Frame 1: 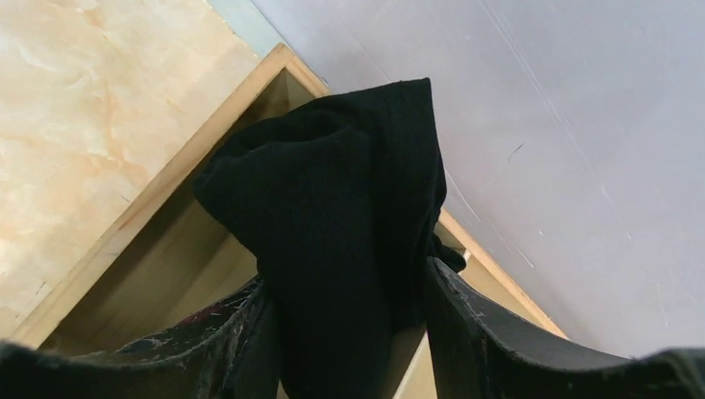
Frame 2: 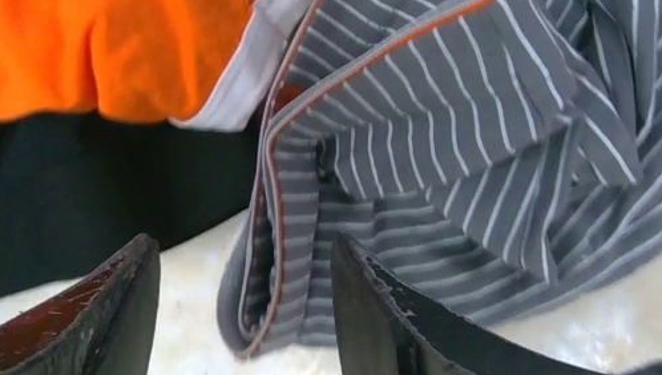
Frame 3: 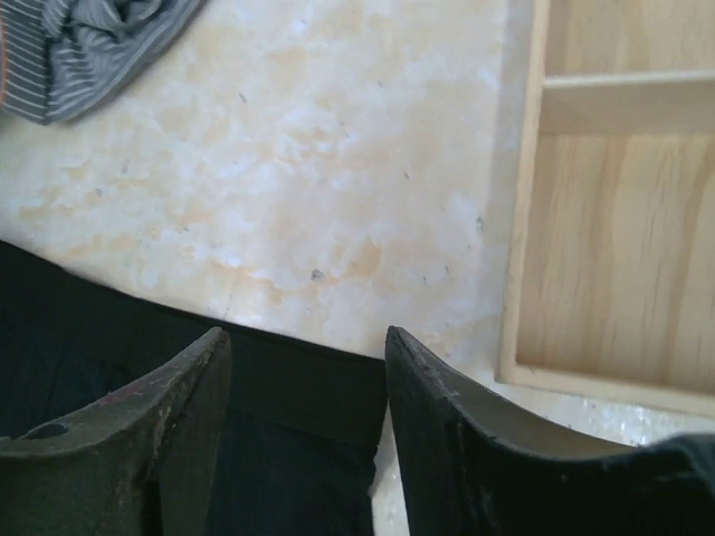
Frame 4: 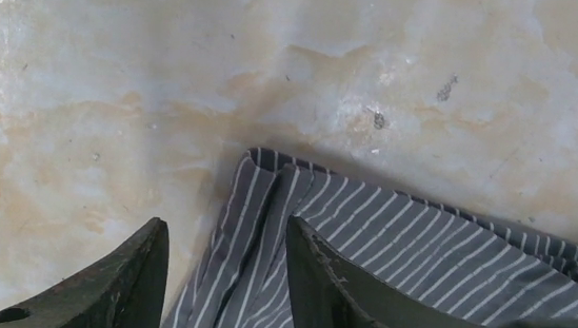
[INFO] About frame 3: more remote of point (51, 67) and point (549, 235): point (51, 67)
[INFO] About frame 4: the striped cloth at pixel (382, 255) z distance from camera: 18.5 cm
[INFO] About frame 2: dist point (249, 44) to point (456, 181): 7.8 cm
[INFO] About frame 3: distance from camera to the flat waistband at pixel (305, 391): 24.1 cm
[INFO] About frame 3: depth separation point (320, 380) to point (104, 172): 6.5 cm
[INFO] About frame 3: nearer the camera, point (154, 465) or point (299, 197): point (154, 465)
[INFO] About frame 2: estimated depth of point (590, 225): 17.5 cm
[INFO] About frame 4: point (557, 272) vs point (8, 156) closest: point (8, 156)
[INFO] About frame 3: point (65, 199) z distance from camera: 31.3 cm
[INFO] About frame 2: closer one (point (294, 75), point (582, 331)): point (294, 75)
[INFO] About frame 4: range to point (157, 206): 16.9 cm
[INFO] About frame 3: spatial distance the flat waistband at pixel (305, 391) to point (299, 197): 10.3 cm
